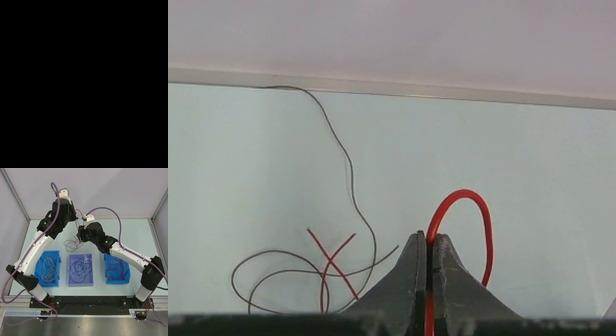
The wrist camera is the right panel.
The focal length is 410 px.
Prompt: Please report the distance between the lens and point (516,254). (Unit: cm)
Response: approx. 57.2 cm

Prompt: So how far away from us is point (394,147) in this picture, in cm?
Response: approx. 61.0 cm

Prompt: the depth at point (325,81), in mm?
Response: approx. 643 mm

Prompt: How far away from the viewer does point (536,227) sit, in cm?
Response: approx. 59.7 cm

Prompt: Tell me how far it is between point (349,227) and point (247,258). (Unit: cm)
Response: approx. 12.8 cm

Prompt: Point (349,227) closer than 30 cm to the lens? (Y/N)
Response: N

